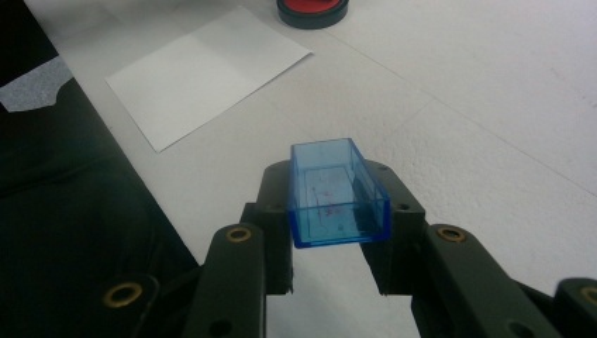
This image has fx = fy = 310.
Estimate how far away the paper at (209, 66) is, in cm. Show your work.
Real span ≈ 14.3 cm
Edge pixels: (133, 115), (269, 29)
Span in pixels = √((269 − 133)² + (115 − 29)²) = 161 px
Depth = focal length × real span ÷ span in pixels = 310 × 14.3 ÷ 161 = 27.5 cm
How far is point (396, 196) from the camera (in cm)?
8.1
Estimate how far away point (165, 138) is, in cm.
22.7
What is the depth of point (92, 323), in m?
0.050
